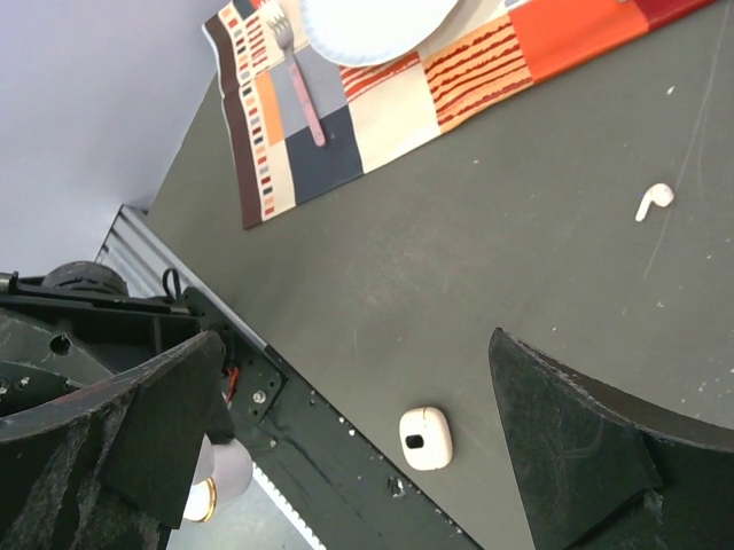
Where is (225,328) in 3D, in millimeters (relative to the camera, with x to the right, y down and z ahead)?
(-169, 59, 537)

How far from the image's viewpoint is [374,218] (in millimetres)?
472

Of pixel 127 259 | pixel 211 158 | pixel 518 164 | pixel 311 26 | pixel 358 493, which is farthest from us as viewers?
pixel 127 259

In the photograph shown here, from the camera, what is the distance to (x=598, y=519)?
0.081 m

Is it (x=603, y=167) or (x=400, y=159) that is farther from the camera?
(x=400, y=159)

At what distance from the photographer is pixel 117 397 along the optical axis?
8.8cm

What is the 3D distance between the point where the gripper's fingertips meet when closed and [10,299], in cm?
15.5

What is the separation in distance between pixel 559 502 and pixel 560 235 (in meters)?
0.322

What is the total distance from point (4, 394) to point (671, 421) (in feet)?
0.819

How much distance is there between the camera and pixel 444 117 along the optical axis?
0.435 meters

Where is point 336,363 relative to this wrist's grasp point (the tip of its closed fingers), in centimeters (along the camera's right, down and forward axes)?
(-2.8, 7.0, 32.5)

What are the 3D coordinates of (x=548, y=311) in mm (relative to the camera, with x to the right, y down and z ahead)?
(154, 27, 380)

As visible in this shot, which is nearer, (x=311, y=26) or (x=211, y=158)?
(x=311, y=26)

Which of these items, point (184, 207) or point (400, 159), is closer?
point (400, 159)

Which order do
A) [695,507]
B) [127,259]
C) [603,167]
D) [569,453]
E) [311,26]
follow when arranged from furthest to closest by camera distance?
[127,259]
[311,26]
[603,167]
[569,453]
[695,507]

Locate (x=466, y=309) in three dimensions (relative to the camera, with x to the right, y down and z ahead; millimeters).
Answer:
(92, 29, 415)

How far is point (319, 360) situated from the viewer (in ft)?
1.592

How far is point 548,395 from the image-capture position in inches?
4.01

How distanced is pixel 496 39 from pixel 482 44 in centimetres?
1.3

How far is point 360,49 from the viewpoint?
0.462 meters

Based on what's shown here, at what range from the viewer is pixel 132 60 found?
0.583 metres

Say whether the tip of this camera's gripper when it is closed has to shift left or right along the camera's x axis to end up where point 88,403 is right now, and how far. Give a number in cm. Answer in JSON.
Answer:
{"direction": "left", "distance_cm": 5.0}

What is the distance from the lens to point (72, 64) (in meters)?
0.538

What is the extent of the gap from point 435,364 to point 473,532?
148 mm

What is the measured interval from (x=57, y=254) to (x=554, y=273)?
2.201 feet

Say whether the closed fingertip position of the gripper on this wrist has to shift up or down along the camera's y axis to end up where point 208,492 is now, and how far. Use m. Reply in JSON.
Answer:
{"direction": "down", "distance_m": 0.054}

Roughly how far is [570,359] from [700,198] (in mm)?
156
